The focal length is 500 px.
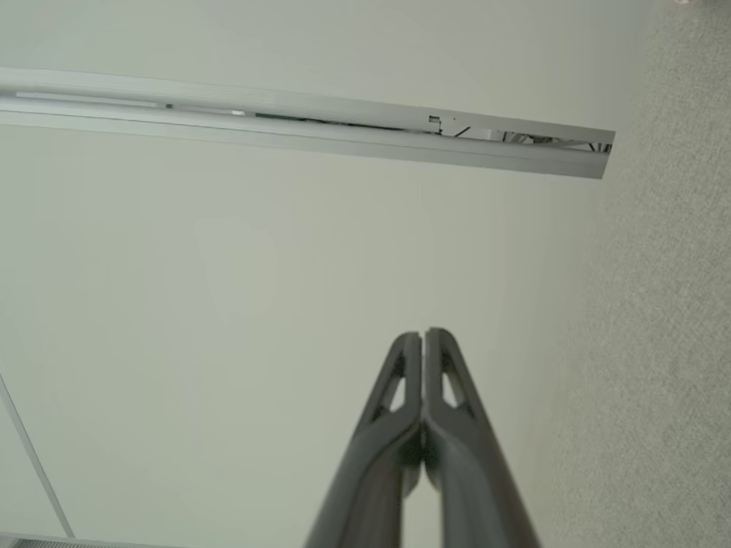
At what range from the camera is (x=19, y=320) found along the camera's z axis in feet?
2.905

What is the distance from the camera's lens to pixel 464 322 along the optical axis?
0.810m

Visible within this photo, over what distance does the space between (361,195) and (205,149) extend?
0.735 feet

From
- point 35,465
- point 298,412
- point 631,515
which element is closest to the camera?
point 631,515

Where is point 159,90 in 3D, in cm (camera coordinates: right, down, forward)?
(-26.8, -24.0, 69.2)

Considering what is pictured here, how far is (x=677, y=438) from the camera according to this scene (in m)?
0.218

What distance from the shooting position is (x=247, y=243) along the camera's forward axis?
787mm

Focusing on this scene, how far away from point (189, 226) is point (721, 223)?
2.348 ft

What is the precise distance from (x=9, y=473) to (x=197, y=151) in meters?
0.861

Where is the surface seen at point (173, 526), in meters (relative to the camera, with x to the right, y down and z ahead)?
(-0.431, 0.572, 1.131)

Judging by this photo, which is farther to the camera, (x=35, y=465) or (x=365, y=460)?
(x=35, y=465)

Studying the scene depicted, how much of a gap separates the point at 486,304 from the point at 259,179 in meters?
0.397

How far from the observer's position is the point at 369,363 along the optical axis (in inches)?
34.44

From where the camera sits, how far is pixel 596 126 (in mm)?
651

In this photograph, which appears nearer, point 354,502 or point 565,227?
point 354,502

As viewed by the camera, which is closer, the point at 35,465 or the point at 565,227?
the point at 565,227

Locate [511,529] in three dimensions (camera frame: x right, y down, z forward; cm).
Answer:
(1.7, 3.1, 5.6)

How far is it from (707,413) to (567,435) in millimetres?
182

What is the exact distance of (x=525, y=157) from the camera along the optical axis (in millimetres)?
682

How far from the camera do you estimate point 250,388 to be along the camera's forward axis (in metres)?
0.923

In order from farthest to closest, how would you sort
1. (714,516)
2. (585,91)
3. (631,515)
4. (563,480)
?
1. (585,91)
2. (563,480)
3. (631,515)
4. (714,516)

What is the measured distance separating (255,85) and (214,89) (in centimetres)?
5.5

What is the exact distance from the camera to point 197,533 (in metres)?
1.142
